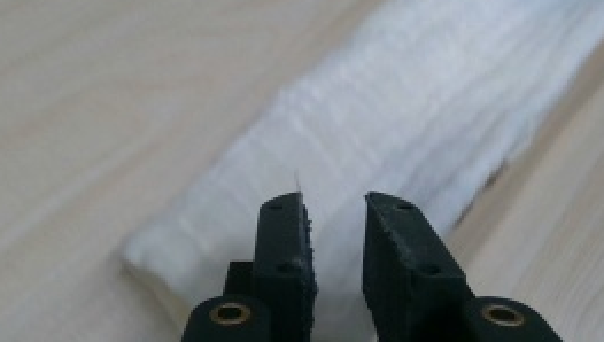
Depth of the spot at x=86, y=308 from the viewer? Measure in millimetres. Looks like 135 millimetres.
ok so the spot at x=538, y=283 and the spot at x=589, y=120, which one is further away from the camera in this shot The spot at x=589, y=120 is farther.
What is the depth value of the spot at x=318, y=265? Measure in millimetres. Roughly 140 millimetres from the viewpoint.
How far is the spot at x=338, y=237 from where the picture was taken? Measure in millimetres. I'd say 149 millimetres.
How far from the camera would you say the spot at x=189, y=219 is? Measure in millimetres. 148 millimetres, roughly.
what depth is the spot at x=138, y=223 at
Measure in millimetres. Looks like 151 millimetres.
